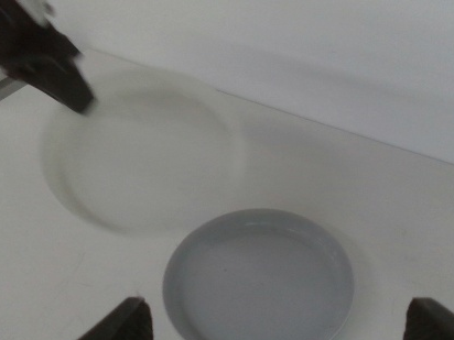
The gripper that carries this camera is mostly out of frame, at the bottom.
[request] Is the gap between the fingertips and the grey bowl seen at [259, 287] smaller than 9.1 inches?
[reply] Nope
